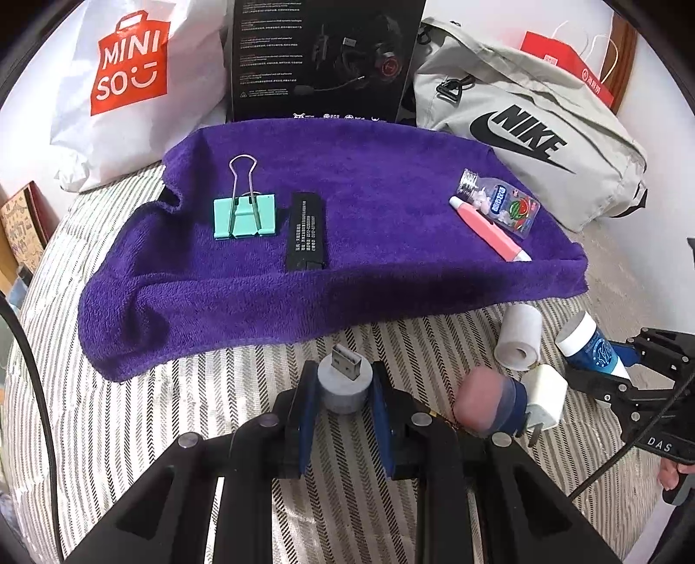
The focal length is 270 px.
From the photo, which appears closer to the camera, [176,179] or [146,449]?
[146,449]

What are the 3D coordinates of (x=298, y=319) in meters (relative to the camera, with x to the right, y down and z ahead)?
(-0.020, 0.008, 0.121)

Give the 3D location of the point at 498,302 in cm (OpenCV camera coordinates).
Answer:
(10.6, 0.1, 16.2)

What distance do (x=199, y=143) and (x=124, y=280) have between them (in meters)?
0.165

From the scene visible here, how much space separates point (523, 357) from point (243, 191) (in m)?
0.229

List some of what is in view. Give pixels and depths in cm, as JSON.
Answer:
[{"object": "grey USB plug", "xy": [345, 384], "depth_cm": 10.5}, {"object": "purple towel", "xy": [369, 195], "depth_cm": 20.4}]

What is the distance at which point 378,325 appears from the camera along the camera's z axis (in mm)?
146

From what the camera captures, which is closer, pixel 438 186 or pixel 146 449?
pixel 146 449

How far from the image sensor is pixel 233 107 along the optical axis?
0.761 feet

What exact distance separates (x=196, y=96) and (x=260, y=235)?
7.72 inches

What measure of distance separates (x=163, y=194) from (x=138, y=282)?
80 millimetres

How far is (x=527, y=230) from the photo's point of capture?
0.198 m

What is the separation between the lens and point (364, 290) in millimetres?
119

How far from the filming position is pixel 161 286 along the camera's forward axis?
0.098 metres

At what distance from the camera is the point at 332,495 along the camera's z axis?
0.314ft

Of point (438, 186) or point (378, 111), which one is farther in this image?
point (378, 111)

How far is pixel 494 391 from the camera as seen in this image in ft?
0.370

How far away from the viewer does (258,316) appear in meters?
0.116
